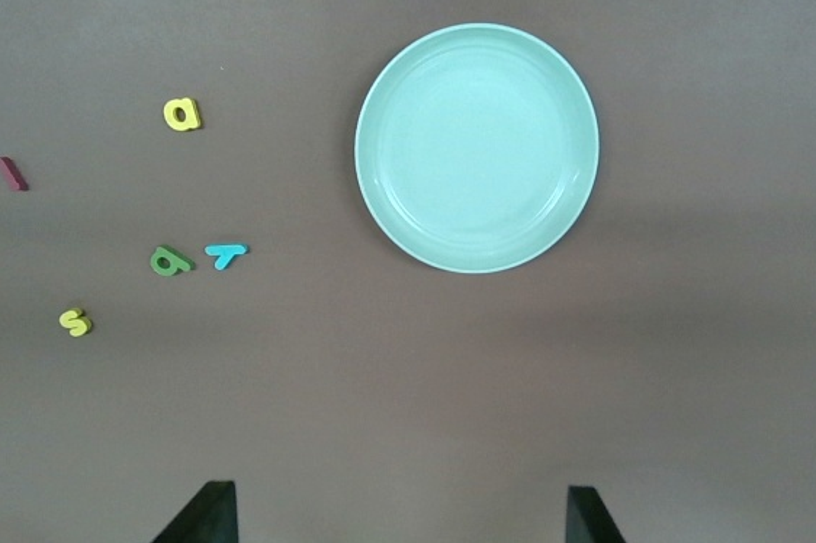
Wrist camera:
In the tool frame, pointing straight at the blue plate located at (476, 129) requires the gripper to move up.
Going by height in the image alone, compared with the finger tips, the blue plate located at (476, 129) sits higher.
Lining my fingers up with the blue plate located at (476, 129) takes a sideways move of 0.042 m right.
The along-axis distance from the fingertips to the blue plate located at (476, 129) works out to 0.326 m.
